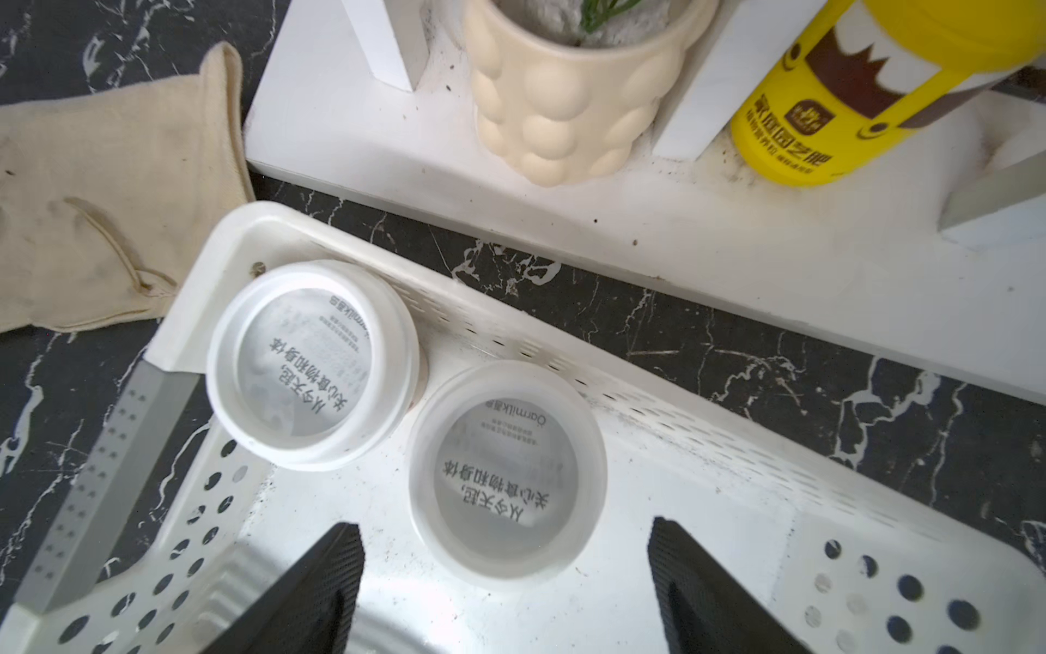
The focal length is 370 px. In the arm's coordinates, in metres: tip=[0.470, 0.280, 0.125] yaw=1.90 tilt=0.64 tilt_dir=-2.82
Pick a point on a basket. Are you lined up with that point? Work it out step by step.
Basket: pixel (869, 573)
Where the gripper would land, going straight down: (509, 515)
Gap right in the image: about 0.146 m
Gap up in the image: about -0.031 m
Image right, in the arm's axes = (cos(yaw), sin(yaw)) = (cos(1.90), sin(1.90)) = (-0.323, 0.946)
Image up, in the arm's axes = (-sin(yaw), cos(yaw)) = (-0.946, -0.323)
Move = gap right * image right + gap up * image up = 0.146 * (-0.323, 0.946) + (-0.031) * (-0.946, -0.323) = (-0.018, 0.148) m
Goal = tip + move = (0.470, 0.280) + (-0.018, 0.148) = (0.452, 0.428) m
Distance to move = sqrt((-0.018)^2 + 0.148^2) = 0.149 m
Lined up (within 0.02 m)? 0.149 >= 0.02, so no
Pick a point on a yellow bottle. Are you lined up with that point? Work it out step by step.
Yellow bottle: pixel (884, 64)
Where the gripper would land, going straight down: (509, 515)
Gap right in the image: about 0.129 m
Gap up in the image: about 0.141 m
Image right, in the arm's axes = (cos(yaw), sin(yaw)) = (cos(1.90), sin(1.90)) = (-0.323, 0.946)
Image up, in the arm's axes = (-sin(yaw), cos(yaw)) = (-0.946, -0.323)
Move = gap right * image right + gap up * image up = 0.129 * (-0.323, 0.946) + 0.141 * (-0.946, -0.323) = (-0.175, 0.076) m
Goal = tip + move = (0.470, 0.280) + (-0.175, 0.076) = (0.295, 0.356) m
Distance to move = sqrt((-0.175)^2 + 0.076^2) = 0.191 m
Lined up (within 0.02 m)? 0.191 >= 0.02, so no
